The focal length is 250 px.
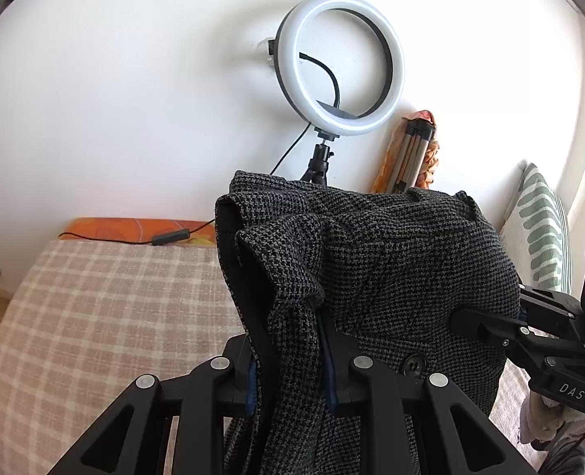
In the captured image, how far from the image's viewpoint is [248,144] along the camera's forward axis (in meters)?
0.416

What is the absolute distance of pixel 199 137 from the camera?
387 mm

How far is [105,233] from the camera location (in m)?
0.379

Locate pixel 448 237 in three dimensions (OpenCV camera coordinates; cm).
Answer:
(9.3, -0.1, 12.8)

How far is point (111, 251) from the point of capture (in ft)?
1.120

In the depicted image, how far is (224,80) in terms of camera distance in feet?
1.120

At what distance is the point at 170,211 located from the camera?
1.484 ft

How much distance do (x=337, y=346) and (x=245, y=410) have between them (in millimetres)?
43

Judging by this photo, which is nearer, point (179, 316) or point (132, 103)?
point (179, 316)

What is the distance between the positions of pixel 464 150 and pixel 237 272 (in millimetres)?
665

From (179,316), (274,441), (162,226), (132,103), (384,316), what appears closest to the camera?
(274,441)

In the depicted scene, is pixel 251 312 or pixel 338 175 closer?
pixel 251 312

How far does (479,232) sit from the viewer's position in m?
0.121

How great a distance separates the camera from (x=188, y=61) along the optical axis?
12.00 inches

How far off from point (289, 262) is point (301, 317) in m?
0.022

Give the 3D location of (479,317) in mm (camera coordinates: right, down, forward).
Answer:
(111, 46, 112)

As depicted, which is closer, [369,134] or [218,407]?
[218,407]

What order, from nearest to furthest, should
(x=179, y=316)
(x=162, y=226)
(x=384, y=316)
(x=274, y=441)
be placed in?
(x=274, y=441)
(x=384, y=316)
(x=179, y=316)
(x=162, y=226)

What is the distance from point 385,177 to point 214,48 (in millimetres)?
407

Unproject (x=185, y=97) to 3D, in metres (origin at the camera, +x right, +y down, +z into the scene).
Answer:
(-0.176, -0.235, 0.341)

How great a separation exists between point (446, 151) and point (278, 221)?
582 mm

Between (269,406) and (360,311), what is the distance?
2.50 inches

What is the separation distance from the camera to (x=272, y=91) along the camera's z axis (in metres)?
0.369
